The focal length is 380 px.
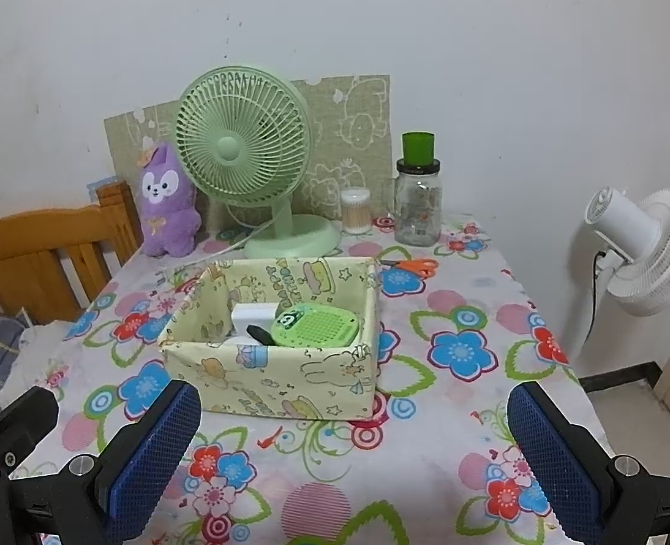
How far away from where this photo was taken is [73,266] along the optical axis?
826 mm

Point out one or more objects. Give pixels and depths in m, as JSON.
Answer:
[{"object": "green perforated gadget", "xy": [316, 328], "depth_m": 0.394}, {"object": "pale yellow fabric box", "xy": [269, 379], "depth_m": 0.317}, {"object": "white floor fan", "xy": [644, 250], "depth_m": 0.570}, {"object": "white block", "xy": [251, 316], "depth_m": 0.427}]

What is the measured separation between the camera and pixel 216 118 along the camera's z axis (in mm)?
463

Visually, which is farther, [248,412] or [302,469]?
[248,412]

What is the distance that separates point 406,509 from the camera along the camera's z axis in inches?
10.30

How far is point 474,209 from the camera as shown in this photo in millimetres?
762

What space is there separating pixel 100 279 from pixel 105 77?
488 mm

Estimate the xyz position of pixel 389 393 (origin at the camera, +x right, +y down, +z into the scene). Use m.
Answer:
(0.055, 0.125, 0.374)

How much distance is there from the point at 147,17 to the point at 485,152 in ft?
2.44

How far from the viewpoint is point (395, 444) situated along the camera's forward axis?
1.049 ft

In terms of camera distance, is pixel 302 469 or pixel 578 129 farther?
pixel 578 129

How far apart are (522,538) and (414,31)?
75.2cm

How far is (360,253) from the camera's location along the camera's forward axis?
2.086 feet

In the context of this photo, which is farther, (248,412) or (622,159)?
(622,159)

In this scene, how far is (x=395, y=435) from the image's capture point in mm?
329

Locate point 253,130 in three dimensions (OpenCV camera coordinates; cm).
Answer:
(-10.9, -18.7, 46.7)

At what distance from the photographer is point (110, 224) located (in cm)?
73.7

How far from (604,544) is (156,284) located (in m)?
0.68
